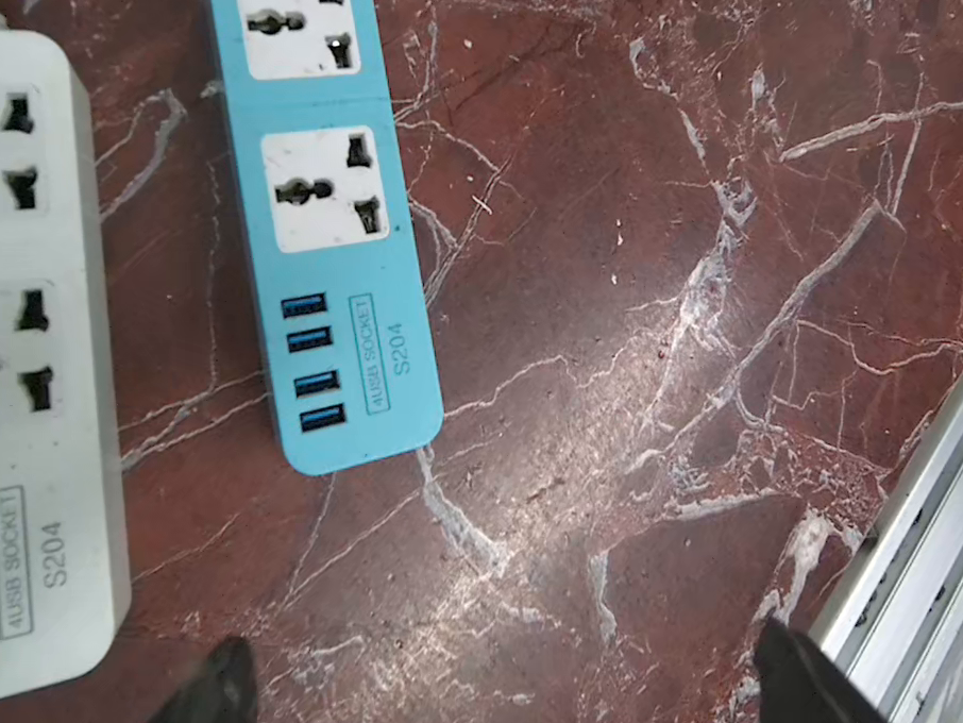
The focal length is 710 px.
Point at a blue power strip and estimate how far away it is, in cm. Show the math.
Pixel: (353, 374)
Endpoints: (242, 201), (402, 175)
Size in pixels = sqrt((402 - 242)^2 + (201 - 175)^2) = 162 px
True size ≈ 4.9 cm
Depth = focal length * true size / size in pixels = 710 * 4.9 / 162 = 21.5 cm
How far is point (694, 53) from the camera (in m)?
0.314
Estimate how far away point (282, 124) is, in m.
0.217
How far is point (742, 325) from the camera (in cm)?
30.6
